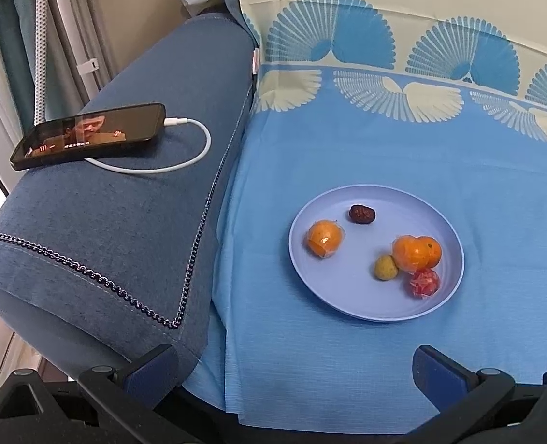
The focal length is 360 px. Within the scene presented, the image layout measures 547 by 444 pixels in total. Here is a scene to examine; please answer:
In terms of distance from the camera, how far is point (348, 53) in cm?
67.8

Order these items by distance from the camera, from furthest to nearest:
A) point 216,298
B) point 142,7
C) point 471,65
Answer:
point 142,7
point 471,65
point 216,298

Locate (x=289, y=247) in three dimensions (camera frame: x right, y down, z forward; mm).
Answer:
(18, 29, 416)

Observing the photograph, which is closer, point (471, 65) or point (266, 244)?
point (266, 244)

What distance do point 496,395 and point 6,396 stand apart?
0.425 ft

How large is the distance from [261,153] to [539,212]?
44.0 cm

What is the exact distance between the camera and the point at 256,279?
0.386 m

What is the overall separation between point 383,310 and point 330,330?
5.9 cm

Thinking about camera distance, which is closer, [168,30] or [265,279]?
[265,279]

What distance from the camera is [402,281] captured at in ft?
1.210

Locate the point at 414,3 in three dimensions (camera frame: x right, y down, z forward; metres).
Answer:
(0.273, -0.456, 0.594)

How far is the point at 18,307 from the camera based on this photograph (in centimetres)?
21.8

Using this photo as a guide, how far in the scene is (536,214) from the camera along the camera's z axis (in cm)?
43.2

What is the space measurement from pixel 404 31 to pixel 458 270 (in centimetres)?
53.5

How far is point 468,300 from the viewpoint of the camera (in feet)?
1.141

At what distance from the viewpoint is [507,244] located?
398 mm

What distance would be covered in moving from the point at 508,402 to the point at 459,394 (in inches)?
0.81

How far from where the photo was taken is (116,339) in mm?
236

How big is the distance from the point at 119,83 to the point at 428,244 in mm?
439

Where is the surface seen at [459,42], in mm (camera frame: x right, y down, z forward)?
(382, -394, 621)

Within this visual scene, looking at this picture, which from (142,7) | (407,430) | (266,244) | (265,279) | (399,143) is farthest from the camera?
(142,7)

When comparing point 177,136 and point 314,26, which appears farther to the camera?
point 314,26

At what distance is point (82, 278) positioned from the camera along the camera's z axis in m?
0.233
